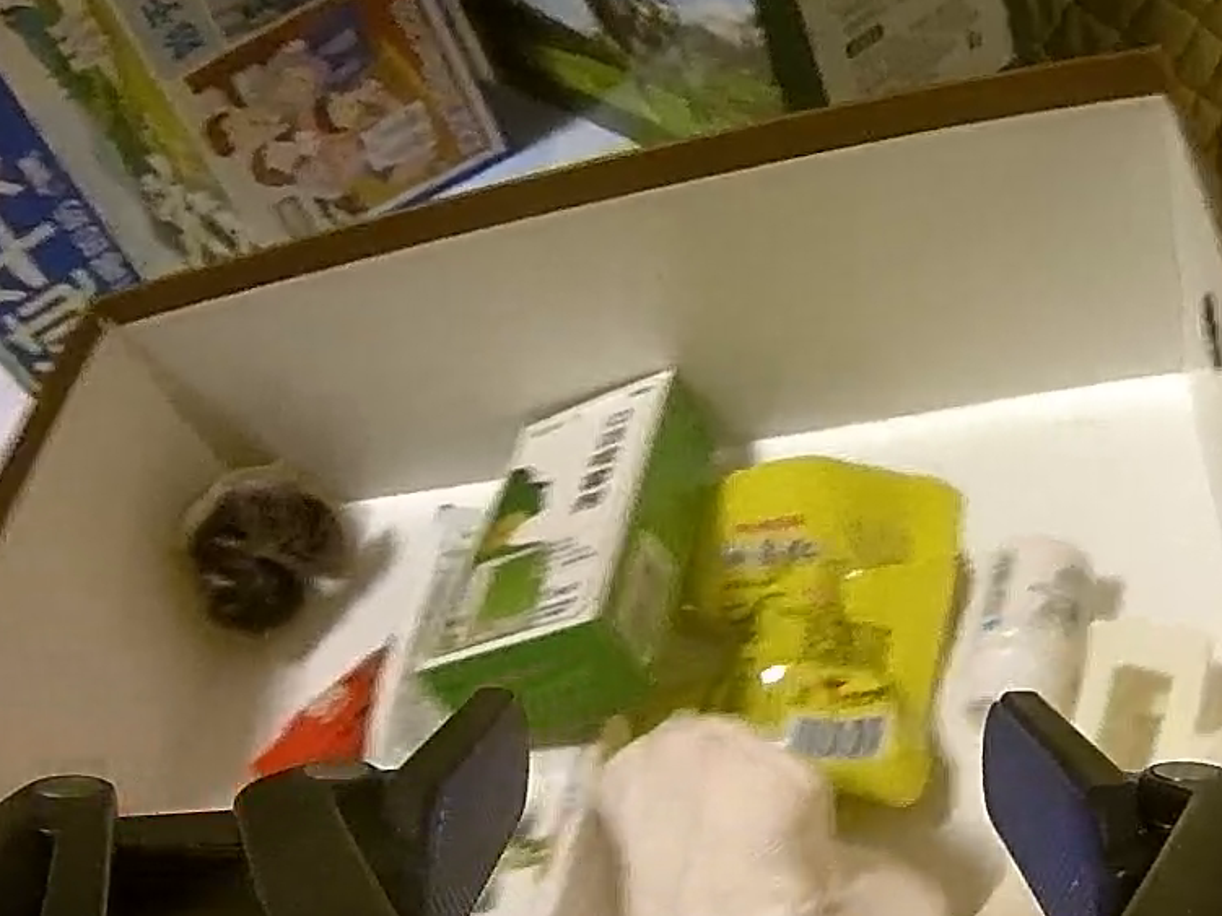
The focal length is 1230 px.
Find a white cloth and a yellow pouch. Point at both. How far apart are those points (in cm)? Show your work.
White cloth: at (760, 903), depth ≈ 23.2 cm
Yellow pouch: at (833, 602), depth ≈ 32.8 cm
Difference across the image ≈ 5.2 cm
Depth difference = 32.8 - 23.2 = 9.6 cm
Total distance = sqrt(difference across the image^2 + depth difference^2) = sqrt(5.2^2 + 9.6^2) = 10.9 cm
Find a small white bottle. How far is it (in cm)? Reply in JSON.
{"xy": [1029, 619], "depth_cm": 30.4}
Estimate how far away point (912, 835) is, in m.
0.293
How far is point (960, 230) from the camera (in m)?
0.326
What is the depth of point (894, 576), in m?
0.335
